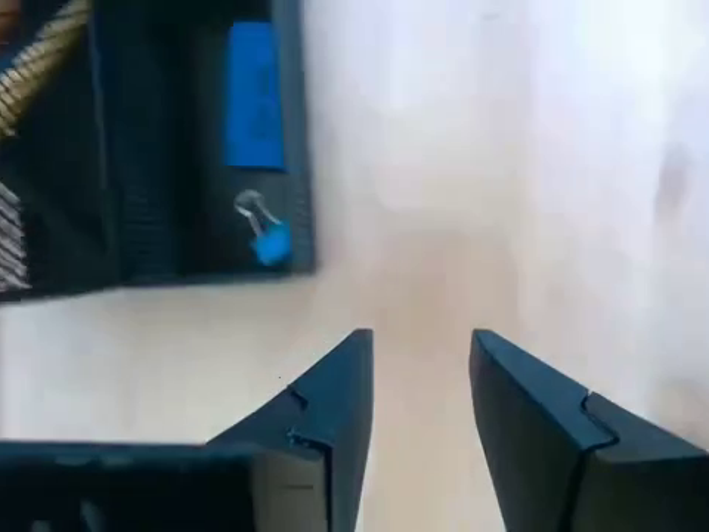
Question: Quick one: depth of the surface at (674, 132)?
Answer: 6.1 inches

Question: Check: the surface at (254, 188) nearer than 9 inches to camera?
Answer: yes

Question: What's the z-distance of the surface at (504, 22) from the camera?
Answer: 6.4 inches

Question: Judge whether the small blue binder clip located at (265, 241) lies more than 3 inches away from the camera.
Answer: yes

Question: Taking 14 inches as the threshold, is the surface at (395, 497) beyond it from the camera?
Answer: no

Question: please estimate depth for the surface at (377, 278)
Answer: 6.7 inches

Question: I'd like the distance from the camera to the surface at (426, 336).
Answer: 6.6 inches

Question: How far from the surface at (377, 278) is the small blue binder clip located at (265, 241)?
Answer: 1.7 inches

